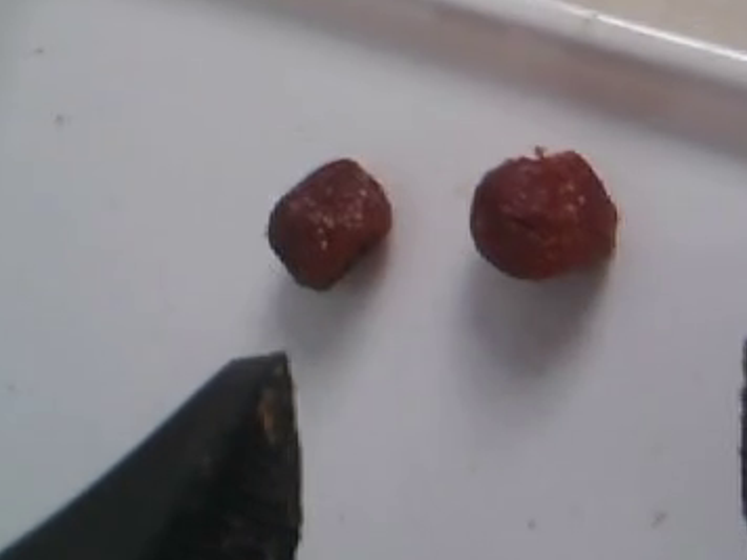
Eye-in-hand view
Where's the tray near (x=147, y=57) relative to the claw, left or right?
Left, I think.

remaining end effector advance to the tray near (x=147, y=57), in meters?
Approx. 0.126 m.

